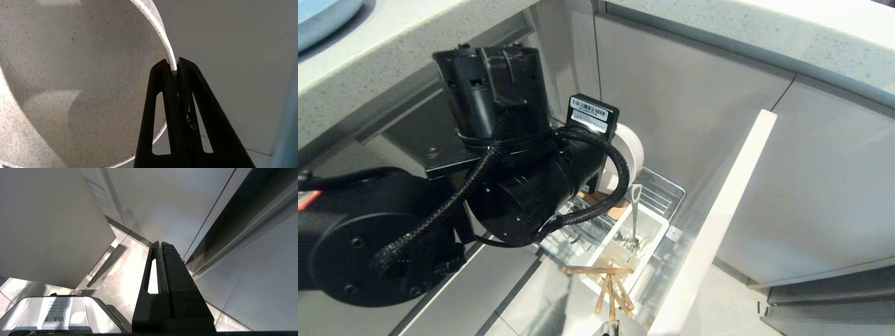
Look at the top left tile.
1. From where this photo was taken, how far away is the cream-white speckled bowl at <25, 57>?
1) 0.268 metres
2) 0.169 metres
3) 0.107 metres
2
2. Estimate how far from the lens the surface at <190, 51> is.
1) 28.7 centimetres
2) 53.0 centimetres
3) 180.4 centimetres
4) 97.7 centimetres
1
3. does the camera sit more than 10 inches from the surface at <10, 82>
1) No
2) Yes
1
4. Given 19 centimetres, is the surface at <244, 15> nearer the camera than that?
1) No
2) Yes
1
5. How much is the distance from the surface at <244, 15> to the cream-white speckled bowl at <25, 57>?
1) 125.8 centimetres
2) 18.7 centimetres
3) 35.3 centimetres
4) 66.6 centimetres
2
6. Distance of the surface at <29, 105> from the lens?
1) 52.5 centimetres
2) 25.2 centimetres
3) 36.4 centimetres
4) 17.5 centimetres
4
